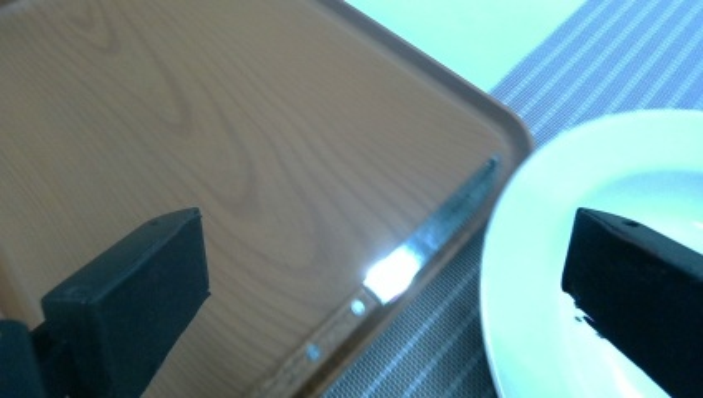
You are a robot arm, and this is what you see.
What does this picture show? A robot gripper's dark fingers are above a brown wood-grain tray with a knife lying along its edge, next to a pale round plate on a striped mat.
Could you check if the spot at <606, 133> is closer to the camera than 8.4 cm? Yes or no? no
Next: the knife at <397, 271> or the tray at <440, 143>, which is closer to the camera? knife
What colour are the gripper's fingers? Black or very dark
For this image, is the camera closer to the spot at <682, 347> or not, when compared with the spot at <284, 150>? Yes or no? yes
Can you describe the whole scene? A brown tray with a wood-grain pattern fills much of the left side, and a knife with a riveted handle lies along its edge. To the right, a pale round plate rests on a striped woven mat. Two dark gripper fingers reach in from the left and right sides.
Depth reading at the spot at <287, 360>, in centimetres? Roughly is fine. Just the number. 16
